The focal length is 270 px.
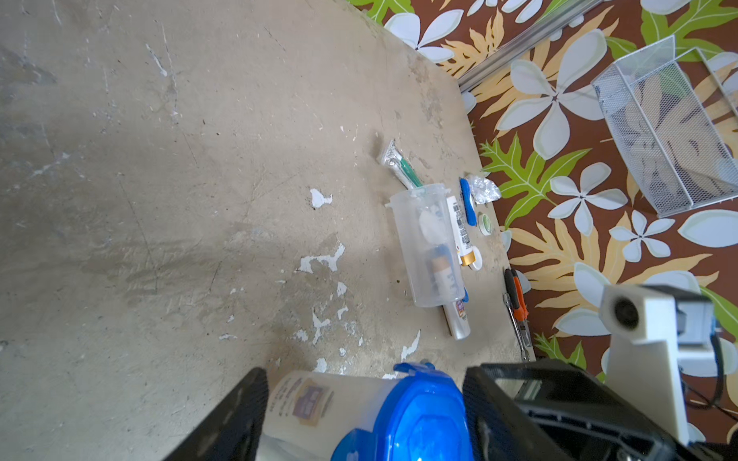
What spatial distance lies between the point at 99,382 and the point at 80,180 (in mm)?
118

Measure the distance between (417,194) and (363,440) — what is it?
0.26 m

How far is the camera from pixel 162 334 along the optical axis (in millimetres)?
185

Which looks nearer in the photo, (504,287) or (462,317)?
(462,317)

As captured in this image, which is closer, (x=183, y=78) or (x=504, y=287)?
(x=183, y=78)

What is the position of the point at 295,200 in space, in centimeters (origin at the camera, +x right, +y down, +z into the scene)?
(-7.7, -2.9, 28.5)

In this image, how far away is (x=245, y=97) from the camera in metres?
0.27

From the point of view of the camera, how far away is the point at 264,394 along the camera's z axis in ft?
0.31

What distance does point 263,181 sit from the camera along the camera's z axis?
265 mm

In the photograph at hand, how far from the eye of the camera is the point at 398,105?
483 millimetres

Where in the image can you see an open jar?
(429, 246)

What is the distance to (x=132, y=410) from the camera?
0.17 metres

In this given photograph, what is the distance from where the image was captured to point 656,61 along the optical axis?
0.51 meters

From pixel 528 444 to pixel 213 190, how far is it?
0.25m

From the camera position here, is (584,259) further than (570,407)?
Yes

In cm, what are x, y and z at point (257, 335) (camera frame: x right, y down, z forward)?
(-9.3, 8.2, 22.7)

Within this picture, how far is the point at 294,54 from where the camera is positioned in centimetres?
33.5

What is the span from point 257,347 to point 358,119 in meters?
0.30
